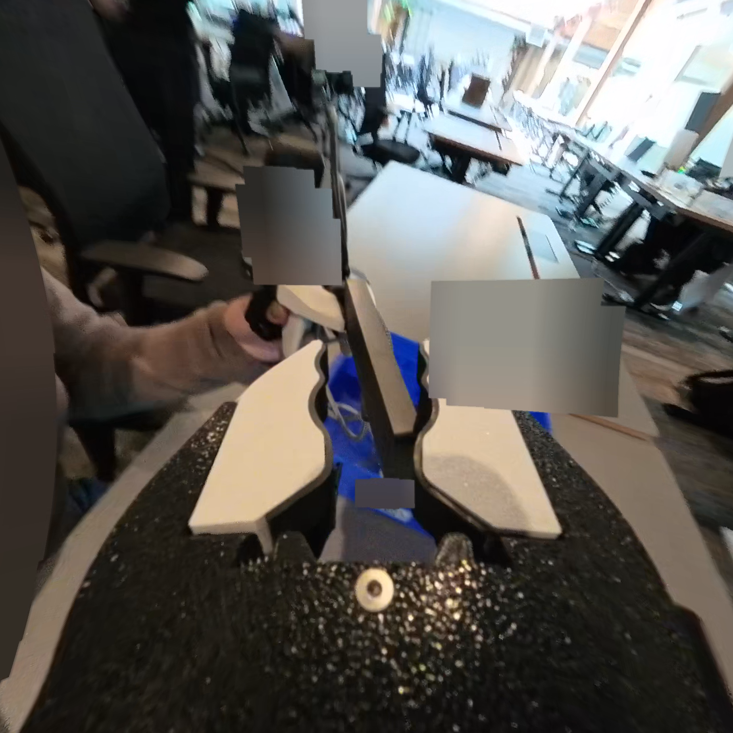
> Along the viewing direction, how far away is the spot at (83, 336)? Give it in meters. Digits only.
0.37
> Along the viewing direction, how far away is the spot at (715, 489)? Give it in meters. Digits only.
1.50
> Along the viewing direction, how far away is the spot at (212, 264)? Give it in meters. Digits only.
1.02
> Along the viewing direction, how far away is the spot at (590, 19)? Give it in meters. Digits only.
4.56
